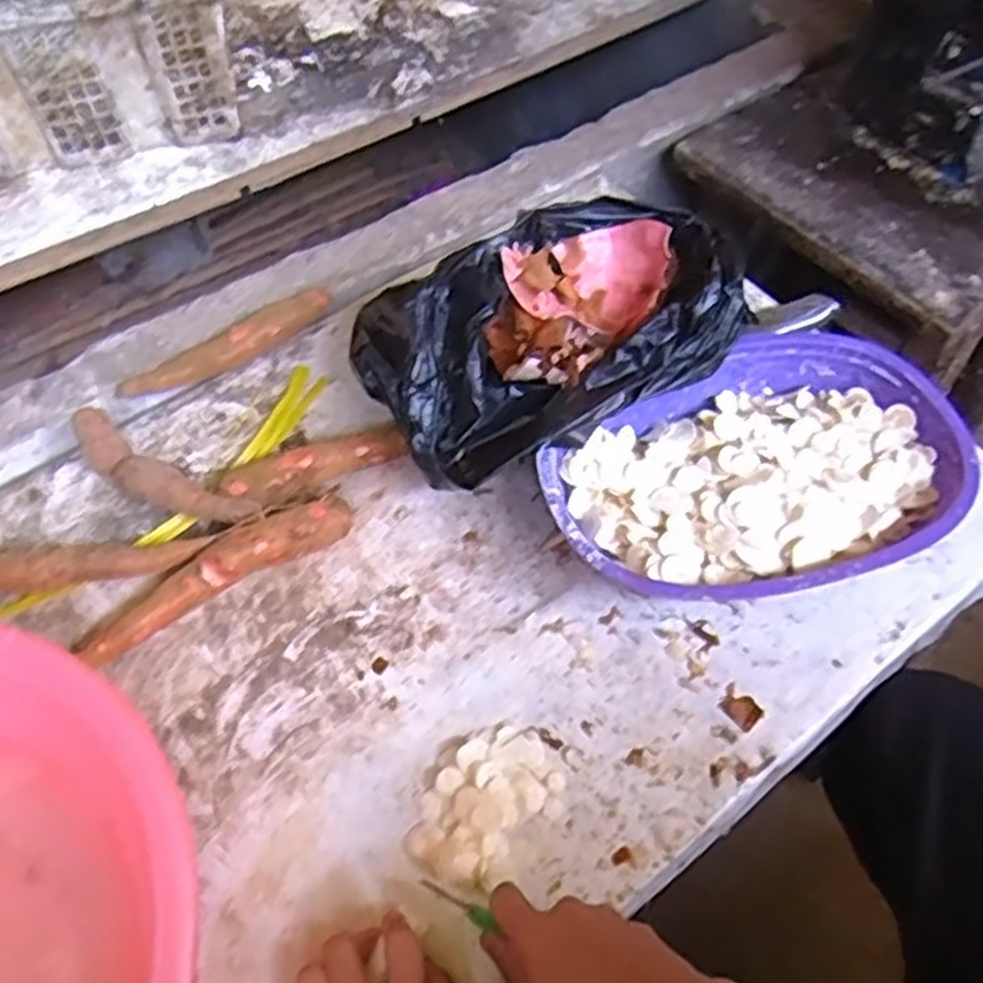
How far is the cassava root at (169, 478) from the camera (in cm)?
69.2
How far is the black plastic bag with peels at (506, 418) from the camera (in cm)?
69.5
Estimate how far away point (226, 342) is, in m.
0.763
